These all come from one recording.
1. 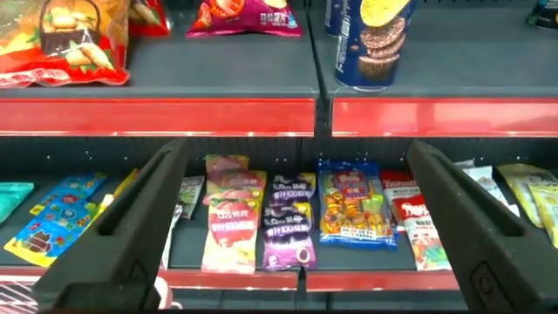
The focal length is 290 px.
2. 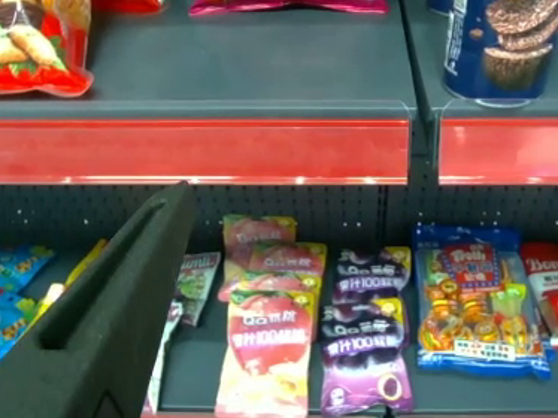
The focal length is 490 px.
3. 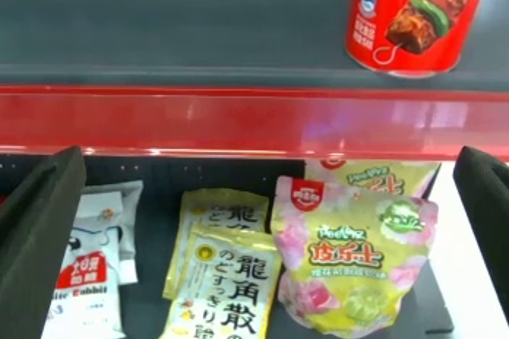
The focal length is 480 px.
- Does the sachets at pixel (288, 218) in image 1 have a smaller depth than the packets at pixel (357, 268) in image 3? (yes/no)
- no
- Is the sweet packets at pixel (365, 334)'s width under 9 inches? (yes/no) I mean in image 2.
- yes
